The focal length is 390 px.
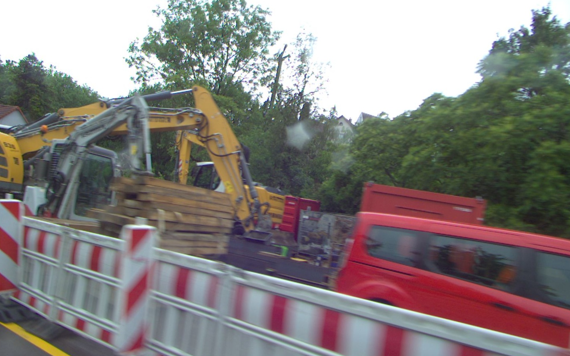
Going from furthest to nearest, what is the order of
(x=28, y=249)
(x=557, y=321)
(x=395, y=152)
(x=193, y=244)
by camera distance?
(x=395, y=152) → (x=193, y=244) → (x=28, y=249) → (x=557, y=321)

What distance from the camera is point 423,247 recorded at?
498cm

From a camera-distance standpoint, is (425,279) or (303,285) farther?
(303,285)

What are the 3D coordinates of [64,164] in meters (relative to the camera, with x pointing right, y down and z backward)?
(-4.29, -0.27, -7.45)

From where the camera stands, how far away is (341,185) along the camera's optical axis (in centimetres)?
2066

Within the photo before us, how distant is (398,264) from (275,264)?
9.17 feet

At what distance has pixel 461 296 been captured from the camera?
14.9 ft

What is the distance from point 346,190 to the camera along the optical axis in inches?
748

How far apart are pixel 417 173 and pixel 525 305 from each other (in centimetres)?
1309

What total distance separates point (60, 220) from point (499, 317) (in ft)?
21.5

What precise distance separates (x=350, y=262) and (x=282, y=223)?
392 inches

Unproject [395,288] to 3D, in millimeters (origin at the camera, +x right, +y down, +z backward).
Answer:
(1370, 1330, -4935)

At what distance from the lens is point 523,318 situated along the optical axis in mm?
4247

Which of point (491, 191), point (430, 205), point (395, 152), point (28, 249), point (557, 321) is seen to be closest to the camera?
point (557, 321)

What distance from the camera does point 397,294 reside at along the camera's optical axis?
4887 mm

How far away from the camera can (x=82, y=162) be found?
7394 mm

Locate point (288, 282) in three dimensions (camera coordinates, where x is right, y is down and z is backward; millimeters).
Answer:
(64, 1965, -7593)

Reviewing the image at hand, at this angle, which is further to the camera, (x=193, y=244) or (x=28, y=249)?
(x=193, y=244)

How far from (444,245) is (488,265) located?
1594 mm

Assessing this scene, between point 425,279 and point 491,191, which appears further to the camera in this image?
point 491,191

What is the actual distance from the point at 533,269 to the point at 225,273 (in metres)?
5.21

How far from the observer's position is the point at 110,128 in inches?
286

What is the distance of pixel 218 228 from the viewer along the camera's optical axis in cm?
637
